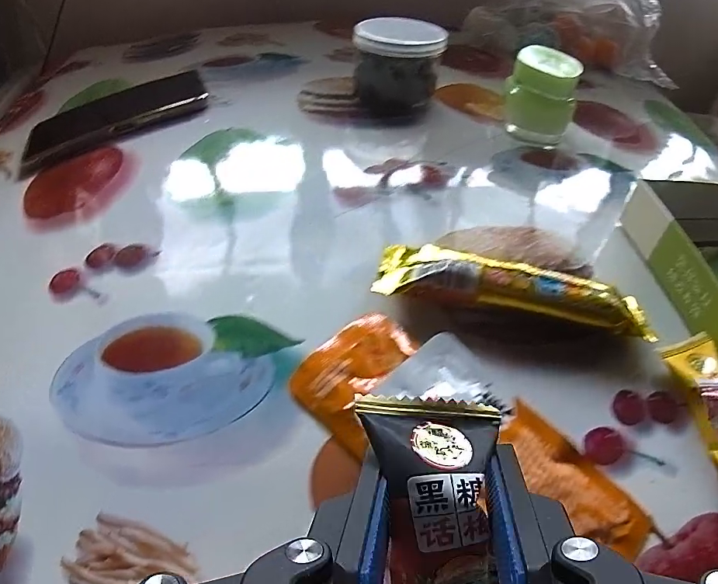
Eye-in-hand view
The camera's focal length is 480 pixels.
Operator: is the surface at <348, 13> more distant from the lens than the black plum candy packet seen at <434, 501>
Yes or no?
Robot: yes
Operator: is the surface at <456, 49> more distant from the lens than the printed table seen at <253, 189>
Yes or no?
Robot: yes
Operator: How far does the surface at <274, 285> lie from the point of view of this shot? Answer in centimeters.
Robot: Close to 22.8 cm.
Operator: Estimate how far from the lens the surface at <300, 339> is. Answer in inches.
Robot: 8.2 in.
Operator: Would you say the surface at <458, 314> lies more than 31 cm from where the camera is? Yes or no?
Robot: no
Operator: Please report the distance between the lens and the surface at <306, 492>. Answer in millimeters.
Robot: It's roughly 164 mm from the lens.
